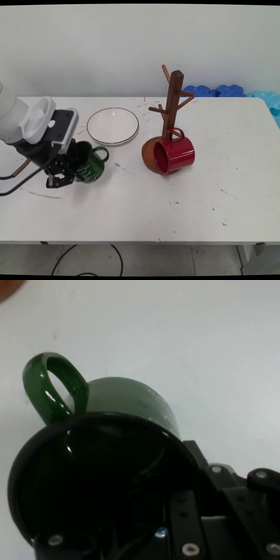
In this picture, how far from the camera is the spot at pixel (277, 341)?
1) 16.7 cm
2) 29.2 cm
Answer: 2
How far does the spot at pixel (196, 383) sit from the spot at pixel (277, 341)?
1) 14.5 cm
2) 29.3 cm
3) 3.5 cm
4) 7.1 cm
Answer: 4
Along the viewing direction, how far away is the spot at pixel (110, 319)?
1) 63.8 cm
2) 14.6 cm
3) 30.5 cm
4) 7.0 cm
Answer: 3
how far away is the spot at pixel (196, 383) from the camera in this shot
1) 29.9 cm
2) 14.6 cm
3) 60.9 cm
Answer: 1
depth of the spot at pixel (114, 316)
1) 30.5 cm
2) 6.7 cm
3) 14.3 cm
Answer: 1
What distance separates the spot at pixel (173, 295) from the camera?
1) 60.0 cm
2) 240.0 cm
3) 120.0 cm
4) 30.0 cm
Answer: 4
